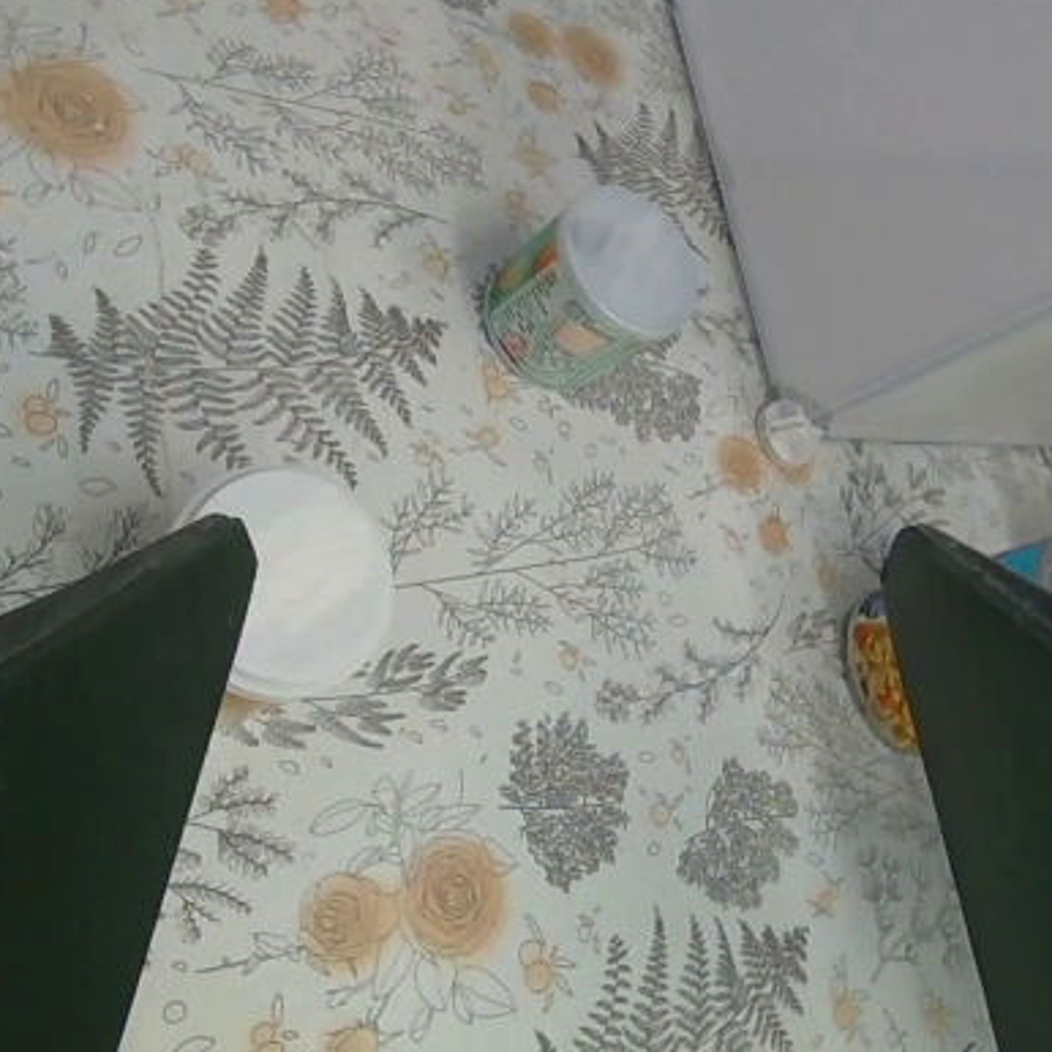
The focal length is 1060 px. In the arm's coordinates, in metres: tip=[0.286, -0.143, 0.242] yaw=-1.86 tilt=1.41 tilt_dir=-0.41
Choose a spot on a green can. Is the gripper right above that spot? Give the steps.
Green can: at (603, 287)
Going straight down, the gripper lands at: (109, 773)
Error right in the image ≈ 0.132 m
Error up in the image ≈ 0.187 m
Image right, in the arm's axes = (cos(yaw), sin(yaw)) = (cos(-1.86), sin(-1.86)) = (-0.285, -0.958)
Image up, in the arm's axes = (-sin(yaw), cos(yaw)) = (0.958, -0.285)
Move = error right × image right + error up × image up = 0.132 × (-0.285, -0.958) + 0.187 × (0.958, -0.285) = (0.142, -0.180) m
Goal = tip + move = (0.286, -0.143) + (0.142, -0.180) = (0.428, -0.323) m
Length of the move = √(0.142² + (-0.180)²) = 0.229 m
Lined up (within 0.02 m)? 0.229 ≥ 0.02, so no
